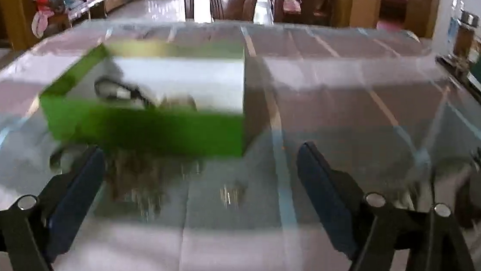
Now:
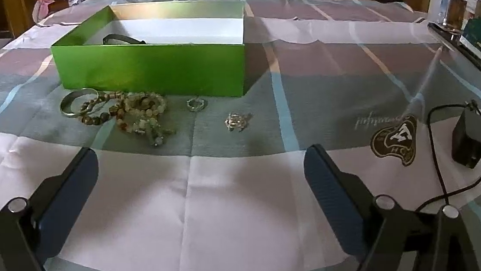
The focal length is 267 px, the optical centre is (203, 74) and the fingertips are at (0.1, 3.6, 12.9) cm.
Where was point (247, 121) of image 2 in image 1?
[244, 191]
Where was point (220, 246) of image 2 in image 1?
out of view
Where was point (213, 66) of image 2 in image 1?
[210, 128]
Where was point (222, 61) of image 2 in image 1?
[219, 124]
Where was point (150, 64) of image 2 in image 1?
[142, 126]
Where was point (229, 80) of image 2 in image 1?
[226, 145]
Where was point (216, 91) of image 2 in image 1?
[213, 152]
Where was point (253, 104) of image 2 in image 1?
[251, 168]
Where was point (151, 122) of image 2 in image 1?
[142, 192]
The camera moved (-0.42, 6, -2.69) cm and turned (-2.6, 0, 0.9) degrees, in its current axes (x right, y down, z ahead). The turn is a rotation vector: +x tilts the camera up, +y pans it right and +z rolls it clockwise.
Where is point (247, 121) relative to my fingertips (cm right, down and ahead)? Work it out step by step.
In image 1: (244, 191)
Lens distortion: too large to triangulate
Estimated depth ≈ 30.2 cm
Right of the camera = (x - centre x) × depth / focal length = (247 - 203) × 30.2 / 267 = 5.0 cm
Down from the camera = (y - centre y) × depth / focal length = (121 - 74) × 30.2 / 267 = 5.3 cm
Offset = (right, down, depth) - fingertips = (5.0, 5.3, 30.2) - (0.1, 3.6, 12.9) = (4.9, 1.7, 17.3) cm
If I closed now, would that point be between the fingertips? no
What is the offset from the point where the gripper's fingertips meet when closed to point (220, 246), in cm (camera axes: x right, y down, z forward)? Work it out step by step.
In image 1: out of view, so can't triangulate
Estimated depth ≈ 17.4 cm
Right of the camera ≈ 1.3 cm
Down from the camera ≈ 13.2 cm
Offset = (right, down, depth) - fingertips = (1.3, 13.2, 17.4) - (0.1, 3.6, 12.9) = (1.2, 9.6, 4.5) cm
If I closed now, would that point be between the fingertips? no
